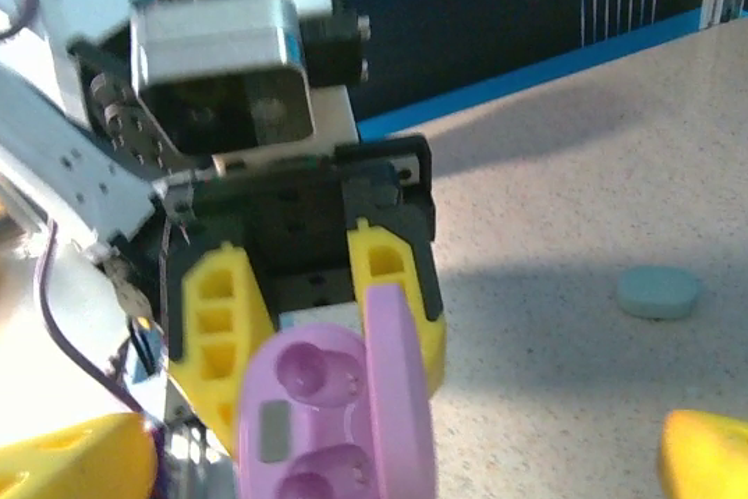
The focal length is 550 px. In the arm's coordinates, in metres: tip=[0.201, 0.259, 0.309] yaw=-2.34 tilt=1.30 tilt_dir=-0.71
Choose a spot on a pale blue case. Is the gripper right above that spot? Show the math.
Pale blue case: at (659, 293)
Where the gripper would land: (424, 488)
Error right in the picture ≈ 0.151 m
Error up in the picture ≈ 0.242 m
Picture right, in the arm's axes = (cos(yaw), sin(yaw)) = (cos(-2.34), sin(-2.34)) = (-0.696, -0.718)
Picture up, in the arm's axes = (-sin(yaw), cos(yaw)) = (0.718, -0.696)
Move = error right × picture right + error up × picture up = 0.151 × (-0.696, -0.718) + 0.242 × (0.718, -0.696) = (0.069, -0.277) m
Target = tip + move = (0.201, 0.259) + (0.069, -0.277) = (0.270, -0.018) m
Length of the move = √(0.069² + (-0.277)²) = 0.285 m
Lined up (within 0.02 m)? 0.285 ≥ 0.02, so no
